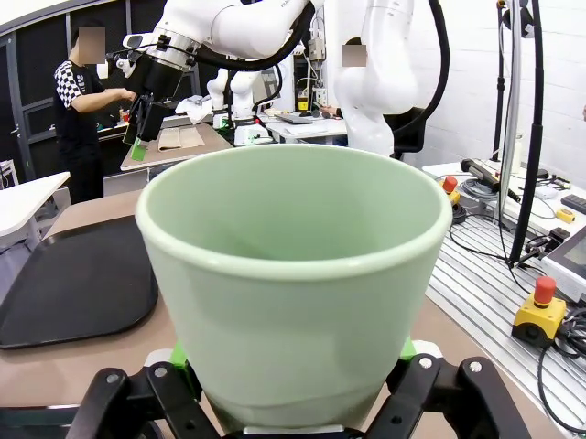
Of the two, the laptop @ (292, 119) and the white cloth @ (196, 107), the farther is the white cloth.
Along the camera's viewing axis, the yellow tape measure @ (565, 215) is 0.69 metres out.
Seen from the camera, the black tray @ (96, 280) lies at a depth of 0.43 metres.
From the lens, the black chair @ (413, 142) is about 2.66 metres away.
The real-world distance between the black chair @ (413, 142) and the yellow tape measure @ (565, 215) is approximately 2.11 metres.
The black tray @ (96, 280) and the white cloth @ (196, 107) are 3.52 metres apart.
